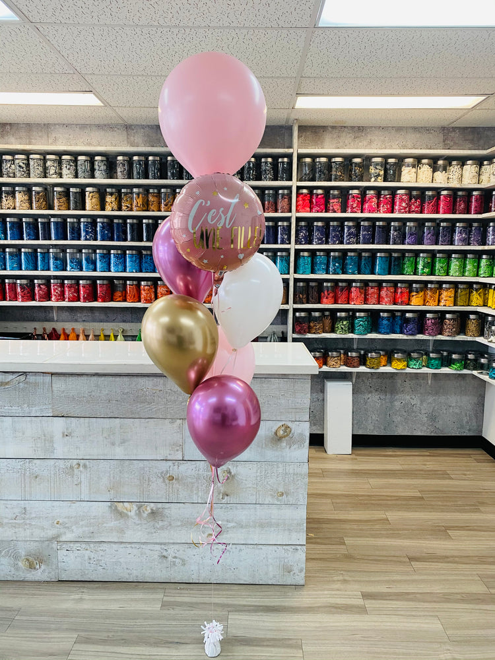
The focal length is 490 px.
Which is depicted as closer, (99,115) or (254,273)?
(254,273)

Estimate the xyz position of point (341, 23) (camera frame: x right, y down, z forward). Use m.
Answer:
(0.38, -1.25, 1.99)

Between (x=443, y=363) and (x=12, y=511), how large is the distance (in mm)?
3078

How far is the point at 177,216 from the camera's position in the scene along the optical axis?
1.33 m

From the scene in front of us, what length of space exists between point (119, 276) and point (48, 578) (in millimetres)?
2108

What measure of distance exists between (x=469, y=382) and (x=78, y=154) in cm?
355

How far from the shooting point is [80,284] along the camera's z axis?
3670 millimetres

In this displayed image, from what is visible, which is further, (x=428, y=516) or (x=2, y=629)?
(x=428, y=516)

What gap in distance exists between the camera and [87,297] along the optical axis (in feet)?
12.0

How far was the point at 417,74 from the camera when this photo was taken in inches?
100

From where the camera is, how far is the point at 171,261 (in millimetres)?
1524

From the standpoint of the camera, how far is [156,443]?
83.4 inches

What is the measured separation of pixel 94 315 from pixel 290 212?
1.79m

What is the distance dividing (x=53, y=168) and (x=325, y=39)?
89.5 inches

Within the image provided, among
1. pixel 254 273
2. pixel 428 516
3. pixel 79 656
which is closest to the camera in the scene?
pixel 254 273

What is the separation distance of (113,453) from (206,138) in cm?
140

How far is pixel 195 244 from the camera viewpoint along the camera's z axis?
1312mm

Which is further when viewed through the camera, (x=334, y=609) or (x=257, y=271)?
(x=334, y=609)

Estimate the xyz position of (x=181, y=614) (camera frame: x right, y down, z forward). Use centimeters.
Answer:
(-27, 116, 199)

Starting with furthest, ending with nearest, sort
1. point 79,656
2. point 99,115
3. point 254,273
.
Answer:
point 99,115 > point 79,656 > point 254,273

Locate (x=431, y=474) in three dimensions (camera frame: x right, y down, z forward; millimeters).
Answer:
(1310, 1024, 3459)

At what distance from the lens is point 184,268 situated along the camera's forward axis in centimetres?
153

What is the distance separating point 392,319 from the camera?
372 cm
